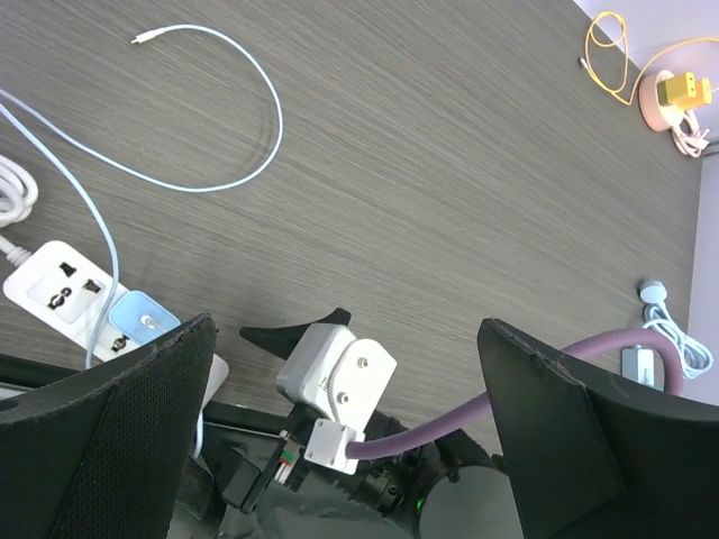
Camera-to-point at (x=501, y=401) range? Tell me briefly. Roughly 13.0 centimetres from the viewpoint.
What's nearer the camera in this picture, the point at (x=369, y=248) or the point at (x=483, y=69)? Tell me briefly. Going with the point at (x=369, y=248).
Please tell me the depth of the point at (x=5, y=156) as seen from the camera. Tell me briefly. Close to 31.2 centimetres.
Say which is more distant from the camera: the point at (x=642, y=374) or the point at (x=369, y=218). Tell me briefly. It's the point at (x=642, y=374).
Not the pixel distance, the real one: how far is the point at (x=642, y=374) from the point at (x=375, y=428)? Tell me briefly. I get 56.6 centimetres.
From the point at (x=501, y=401), how far is the point at (x=483, y=69)? Tell me briefly. It comes to 54.6 centimetres.
